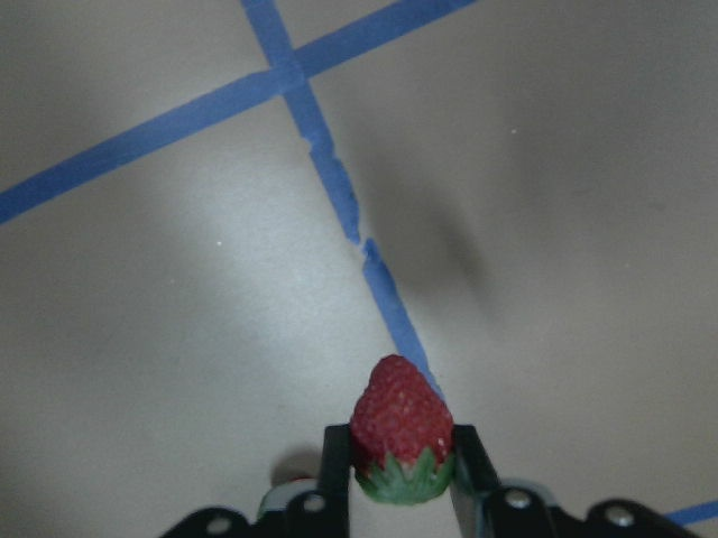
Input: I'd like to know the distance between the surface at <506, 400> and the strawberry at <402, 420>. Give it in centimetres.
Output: about 9.2 cm
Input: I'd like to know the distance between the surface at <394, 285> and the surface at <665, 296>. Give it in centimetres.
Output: about 10.2 cm
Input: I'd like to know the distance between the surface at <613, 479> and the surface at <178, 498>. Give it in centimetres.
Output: about 19.4 cm
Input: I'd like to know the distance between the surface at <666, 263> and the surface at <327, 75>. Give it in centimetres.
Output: about 14.0 cm
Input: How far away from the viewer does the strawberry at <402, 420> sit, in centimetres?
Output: about 13.7 cm
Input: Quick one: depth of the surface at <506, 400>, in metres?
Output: about 0.214 m
